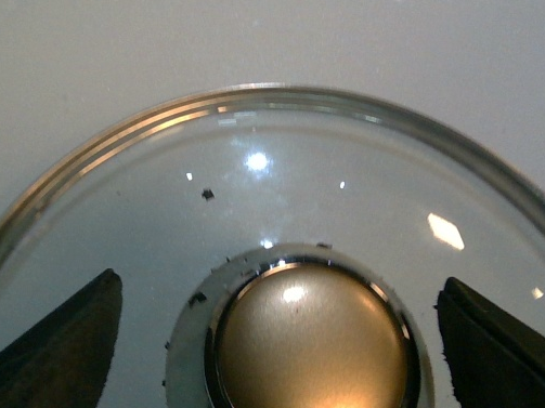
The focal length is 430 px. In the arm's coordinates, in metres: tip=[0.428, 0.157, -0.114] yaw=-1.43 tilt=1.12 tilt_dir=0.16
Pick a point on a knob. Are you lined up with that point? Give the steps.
Knob: pixel (314, 358)
Going straight down, the gripper lands at: (276, 287)
Offset right in the picture: about 0.006 m
Offset up in the picture: about -0.018 m
Picture right, in the arm's axes = (cos(yaw), sin(yaw)) = (cos(-1.43), sin(-1.43)) = (0.140, -0.990)
Picture up, in the arm's axes = (-sin(yaw), cos(yaw)) = (0.990, 0.140)
Move = offset right * picture right + offset up * picture up = 0.006 * (0.140, -0.990) + (-0.018) * (0.990, 0.140) = (-0.017, -0.008) m
Goal = tip + move = (0.428, 0.157) + (-0.017, -0.008) = (0.411, 0.149) m
Length of the move = sqrt((-0.017)^2 + (-0.008)^2) = 0.019 m
Lined up (within 0.02 m)? 0.019 < 0.02, so yes
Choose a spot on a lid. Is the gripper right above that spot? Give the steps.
Lid: pixel (111, 212)
Going straight down, the gripper lands at: (276, 287)
Offset right in the picture: about -0.061 m
Offset up in the picture: about 0.053 m
Picture right, in the arm's axes = (cos(yaw), sin(yaw)) = (cos(-1.43), sin(-1.43)) = (0.140, -0.990)
Picture up, in the arm's axes = (-sin(yaw), cos(yaw)) = (0.990, 0.140)
Move = offset right * picture right + offset up * picture up = -0.061 * (0.140, -0.990) + 0.053 * (0.990, 0.140) = (0.044, 0.068) m
Goal = tip + move = (0.428, 0.157) + (0.044, 0.068) = (0.472, 0.225) m
Length of the move = sqrt(0.044^2 + 0.068^2) = 0.081 m
Lined up (within 0.02 m)? 0.081 >= 0.02, so no
